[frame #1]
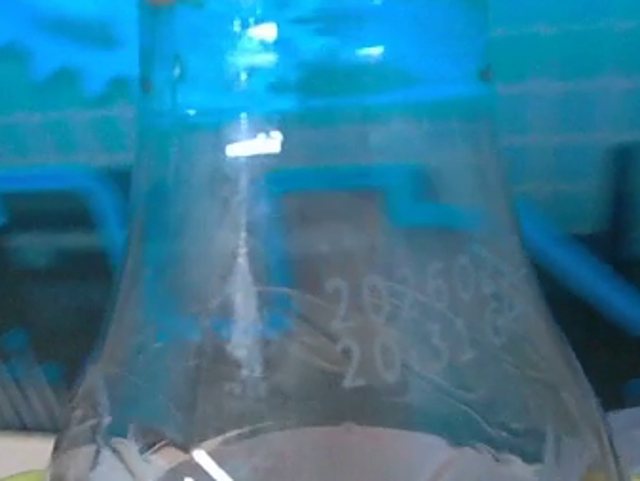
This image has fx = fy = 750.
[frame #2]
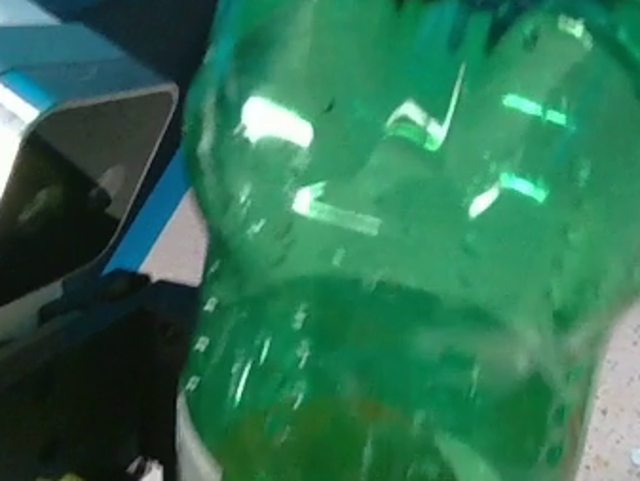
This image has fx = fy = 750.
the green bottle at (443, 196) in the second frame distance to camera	0.080 meters
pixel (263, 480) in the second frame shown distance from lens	0.100 meters
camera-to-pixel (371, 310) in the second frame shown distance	0.087 meters
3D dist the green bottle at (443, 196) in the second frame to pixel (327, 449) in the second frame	0.037 meters
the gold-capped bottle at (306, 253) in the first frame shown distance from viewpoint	0.075 meters
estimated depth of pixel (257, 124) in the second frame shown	0.082 meters
